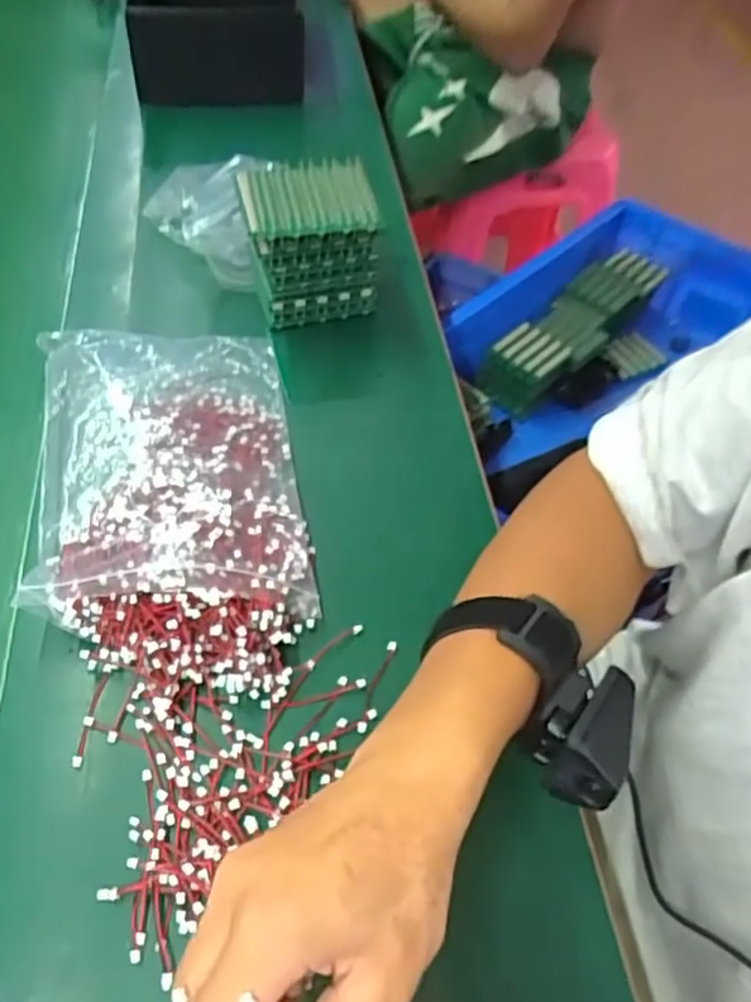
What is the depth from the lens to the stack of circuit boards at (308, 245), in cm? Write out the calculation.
Opposite edges: (308, 163), (308, 326)
Physical size across the view ≈ 12.4 cm
Apparent size = 326 - 163 = 163 px
Focal length ≈ 740 px
Distance from the camera = focal length × physical size / apparent size = 740 × 12.4 / 163 = 56.3 cm
